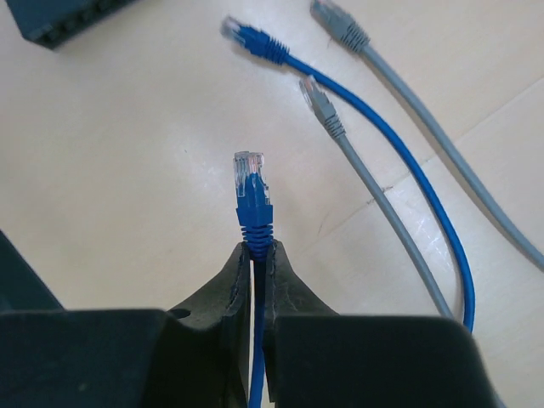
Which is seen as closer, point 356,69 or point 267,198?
point 267,198

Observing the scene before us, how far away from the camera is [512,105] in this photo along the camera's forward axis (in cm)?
20.4

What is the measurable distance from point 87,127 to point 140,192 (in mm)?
63

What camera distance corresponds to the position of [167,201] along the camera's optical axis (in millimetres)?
248

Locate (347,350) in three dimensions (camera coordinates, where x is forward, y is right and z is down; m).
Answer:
(0.032, 0.007, 0.014)

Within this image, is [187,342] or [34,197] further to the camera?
[34,197]

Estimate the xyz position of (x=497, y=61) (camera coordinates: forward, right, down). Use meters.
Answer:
(0.202, 0.137, -0.088)

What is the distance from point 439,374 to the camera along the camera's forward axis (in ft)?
0.101

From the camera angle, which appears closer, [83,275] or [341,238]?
[341,238]

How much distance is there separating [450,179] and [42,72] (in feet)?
0.984

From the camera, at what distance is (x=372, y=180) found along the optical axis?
0.223 meters

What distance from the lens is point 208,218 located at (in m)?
0.245

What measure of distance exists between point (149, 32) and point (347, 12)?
0.442ft

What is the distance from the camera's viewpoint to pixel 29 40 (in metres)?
0.223

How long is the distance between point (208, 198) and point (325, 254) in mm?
93

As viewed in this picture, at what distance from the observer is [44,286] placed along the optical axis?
10.79 inches

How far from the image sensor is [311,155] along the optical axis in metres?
0.227

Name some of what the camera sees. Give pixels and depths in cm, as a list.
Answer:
- blue plug [252,183]: 13.2 cm
